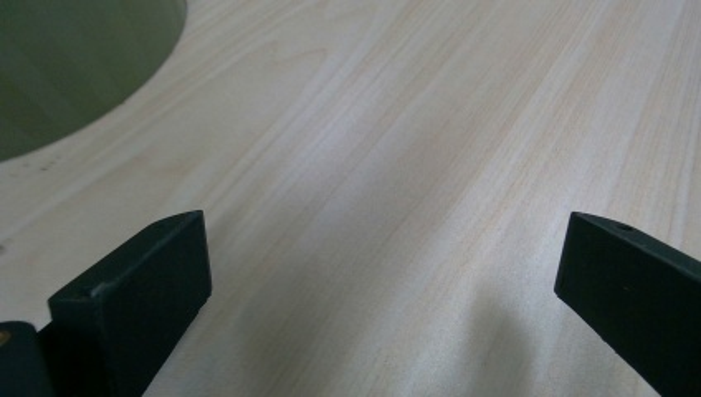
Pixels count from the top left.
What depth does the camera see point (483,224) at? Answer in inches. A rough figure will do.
5 inches, roughly.

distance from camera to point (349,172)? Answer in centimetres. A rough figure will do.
Roughly 13 centimetres from the viewpoint.

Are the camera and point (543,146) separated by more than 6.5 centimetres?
Yes.

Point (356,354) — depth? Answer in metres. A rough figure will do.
Looks like 0.10 metres.

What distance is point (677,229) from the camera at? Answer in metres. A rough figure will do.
0.12 metres, roughly.

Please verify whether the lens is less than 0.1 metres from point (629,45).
No.

